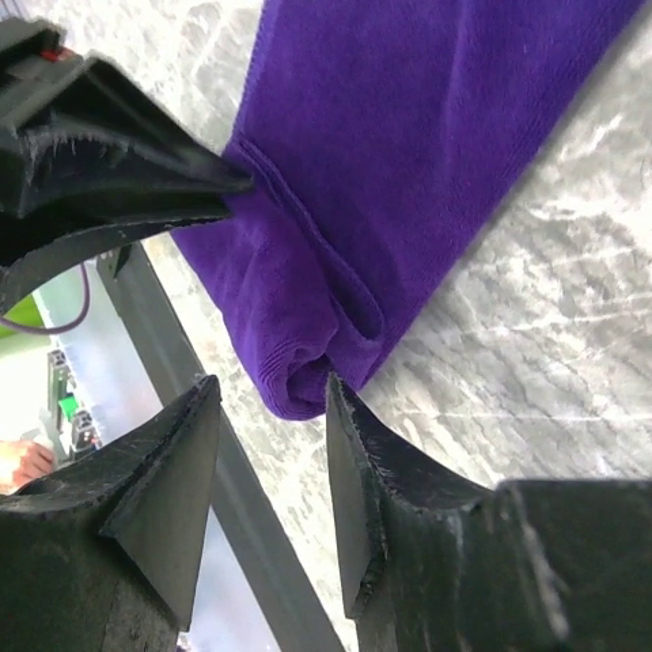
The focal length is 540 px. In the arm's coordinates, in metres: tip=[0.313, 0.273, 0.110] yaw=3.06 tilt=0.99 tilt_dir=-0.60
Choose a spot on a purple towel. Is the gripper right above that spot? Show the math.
Purple towel: at (393, 116)
Going straight down, the gripper lands at: (479, 307)
Error right in the image ~ -0.044 m
Error up in the image ~ 0.065 m
Image right, in the arm's axes = (cos(yaw), sin(yaw)) = (cos(3.06), sin(3.06)) = (-0.997, 0.082)
Image up, in the arm's axes = (-sin(yaw), cos(yaw)) = (-0.082, -0.997)
Move = error right * image right + error up * image up = -0.044 * (-0.997, 0.082) + 0.065 * (-0.082, -0.997) = (0.039, -0.068) m
New position = tip + move = (0.313, 0.273) + (0.039, -0.068) = (0.352, 0.205) m
Distance to move = sqrt(0.039**2 + (-0.068)**2) = 0.078 m
Lined up (within 0.02 m)? 0.078 >= 0.02, so no
